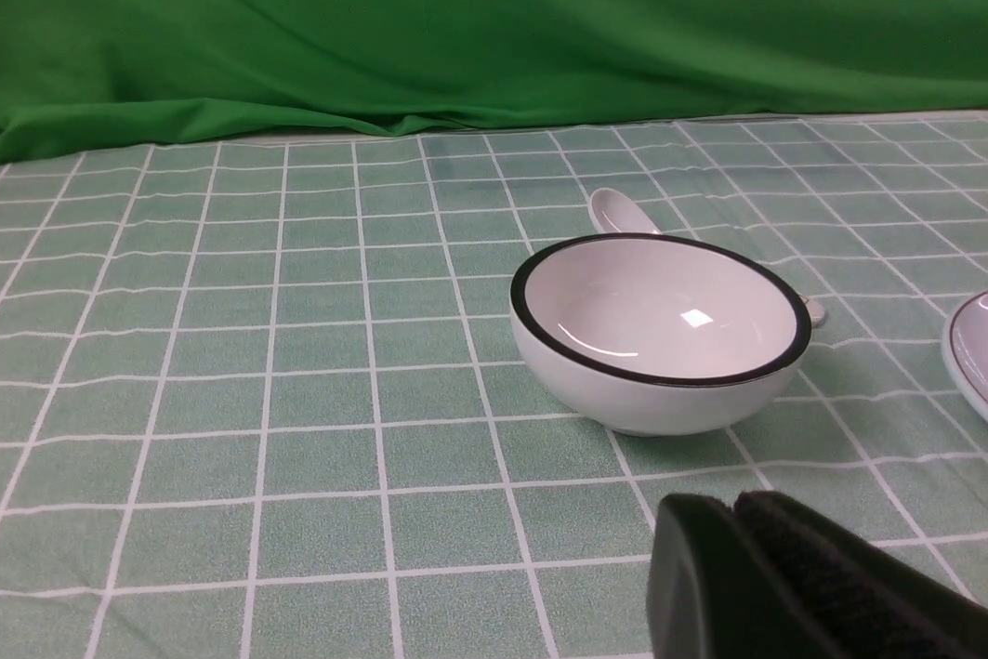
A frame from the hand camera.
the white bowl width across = 4.4 inches.
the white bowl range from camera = 14.3 inches.
